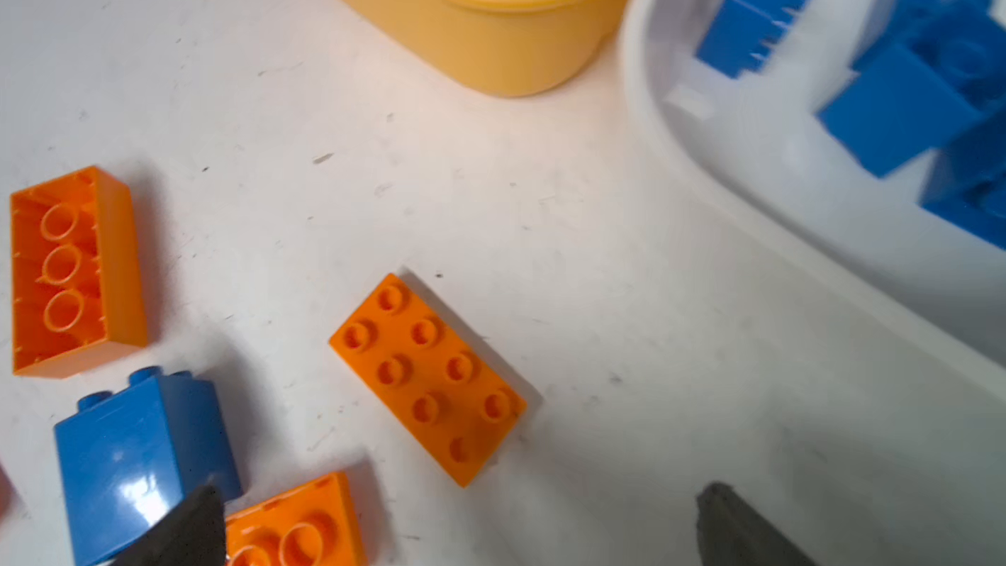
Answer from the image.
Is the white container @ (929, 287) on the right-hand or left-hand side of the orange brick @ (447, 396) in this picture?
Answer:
right
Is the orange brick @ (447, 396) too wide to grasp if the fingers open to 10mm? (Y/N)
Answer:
Y
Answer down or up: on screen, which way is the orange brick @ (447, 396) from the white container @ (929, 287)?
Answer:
down
